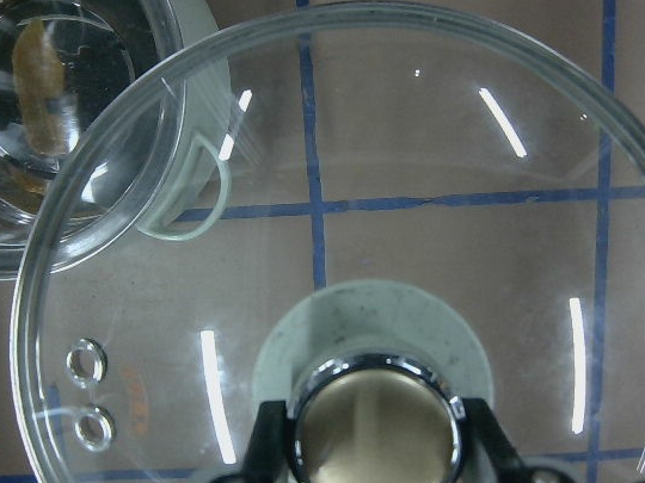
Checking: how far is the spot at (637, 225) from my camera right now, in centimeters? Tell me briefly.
The spot at (637, 225) lies at roughly 44.4 centimeters from the camera.
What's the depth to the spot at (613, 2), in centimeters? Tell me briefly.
From where the picture was taken, the spot at (613, 2) is about 41.7 centimeters away.
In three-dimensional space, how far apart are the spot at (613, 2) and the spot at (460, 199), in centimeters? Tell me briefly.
As the crow flies, the spot at (613, 2) to the spot at (460, 199) is 19.1 centimeters.
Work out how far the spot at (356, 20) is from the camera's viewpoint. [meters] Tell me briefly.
The camera sees the spot at (356, 20) at a depth of 0.193 meters.
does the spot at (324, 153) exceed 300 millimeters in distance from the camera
yes
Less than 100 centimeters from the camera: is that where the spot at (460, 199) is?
yes
